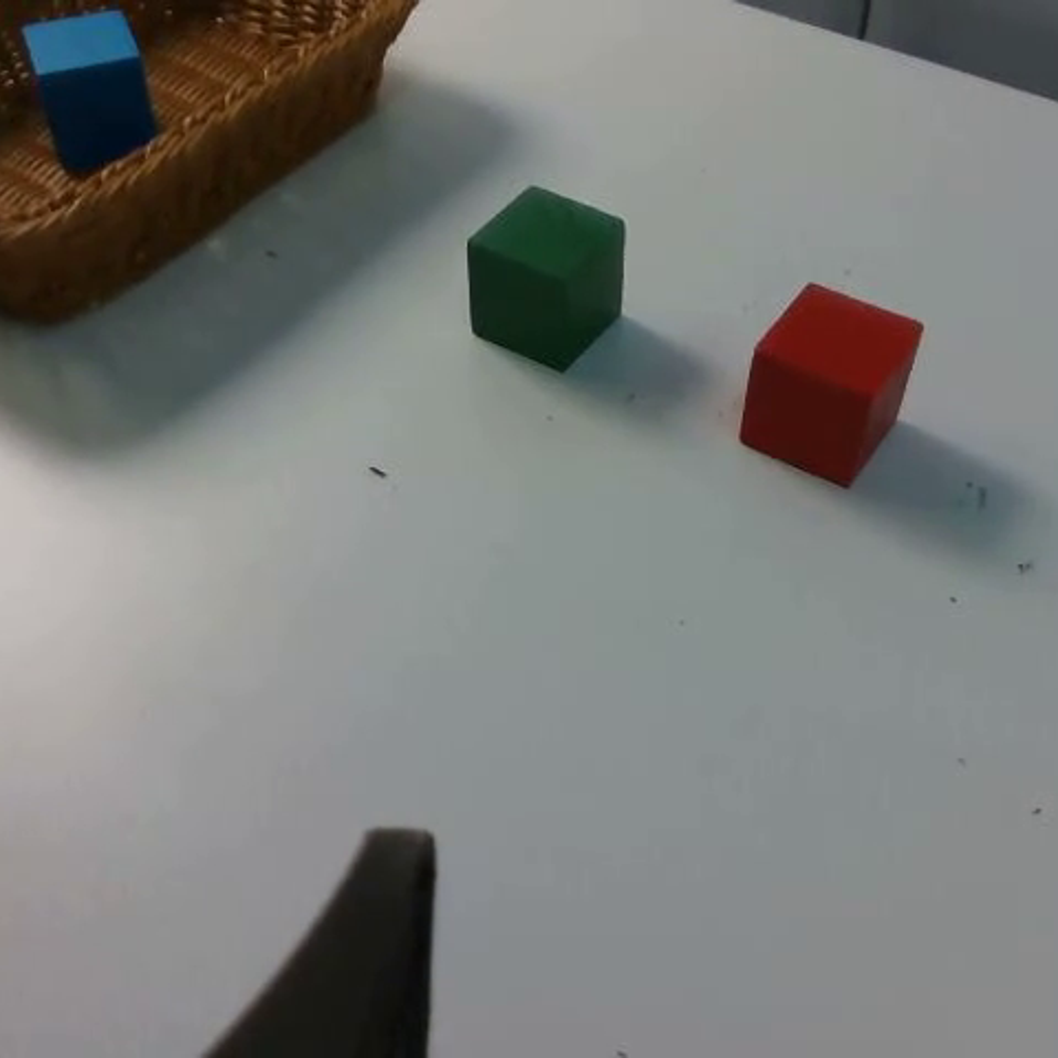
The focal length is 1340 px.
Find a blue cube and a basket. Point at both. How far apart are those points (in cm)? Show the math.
Blue cube: pixel (89, 84), depth ≈ 64.4 cm
Basket: pixel (258, 120), depth ≈ 62.6 cm
Gap in the image plane ≈ 8.6 cm
Depth gap = 64.4 - 62.6 = 1.8 cm
Straight-line distance = √(gap in the image plane² + depth gap²) = √(8.6² + 1.8²) = 8.8 cm
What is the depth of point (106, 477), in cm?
55.0
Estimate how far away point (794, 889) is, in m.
0.423
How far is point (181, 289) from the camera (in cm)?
62.9
